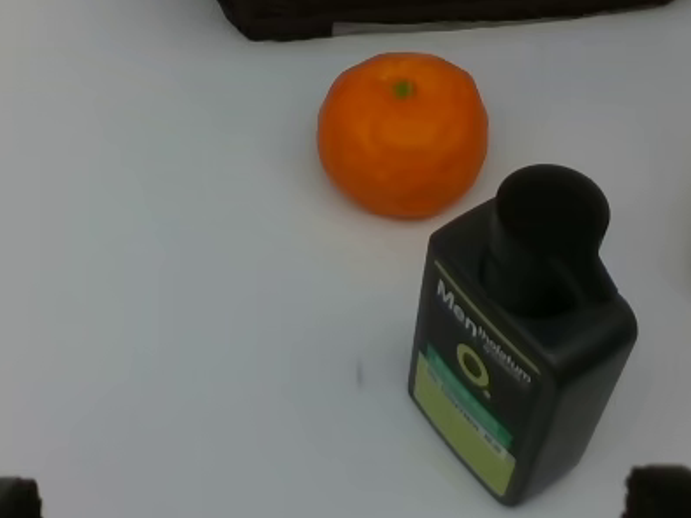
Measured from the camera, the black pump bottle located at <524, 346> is 31.9 cm away.
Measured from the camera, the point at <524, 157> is 49.4 cm away.
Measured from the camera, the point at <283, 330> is 43.2 cm away.
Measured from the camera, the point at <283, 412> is 40.9 cm away.
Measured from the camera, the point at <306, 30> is 53.1 cm away.
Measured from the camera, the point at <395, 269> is 45.2 cm away.
